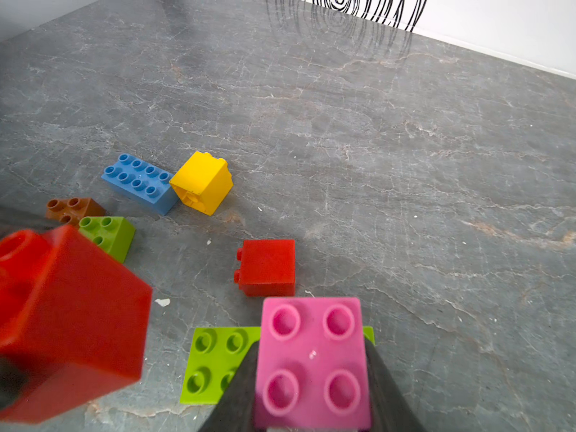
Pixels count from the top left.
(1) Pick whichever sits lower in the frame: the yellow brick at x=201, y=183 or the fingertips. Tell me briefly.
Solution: The fingertips are lower in the frame.
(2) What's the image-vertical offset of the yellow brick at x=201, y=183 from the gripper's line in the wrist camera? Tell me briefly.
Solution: Go 19mm up.
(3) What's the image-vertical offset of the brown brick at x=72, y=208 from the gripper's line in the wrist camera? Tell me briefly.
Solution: Go 3mm up.
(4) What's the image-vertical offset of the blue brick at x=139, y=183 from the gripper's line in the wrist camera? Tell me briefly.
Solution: Go 15mm up.
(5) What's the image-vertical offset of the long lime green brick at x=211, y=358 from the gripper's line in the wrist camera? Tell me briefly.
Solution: Go 33mm down.
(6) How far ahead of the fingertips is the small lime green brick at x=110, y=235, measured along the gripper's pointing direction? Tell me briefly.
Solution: 102mm forward.
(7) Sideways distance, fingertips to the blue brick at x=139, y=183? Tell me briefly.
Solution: It comes to 155mm left.
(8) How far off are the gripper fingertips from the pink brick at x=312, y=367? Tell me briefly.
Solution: It measures 29mm.
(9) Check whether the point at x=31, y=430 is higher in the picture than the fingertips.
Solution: No.
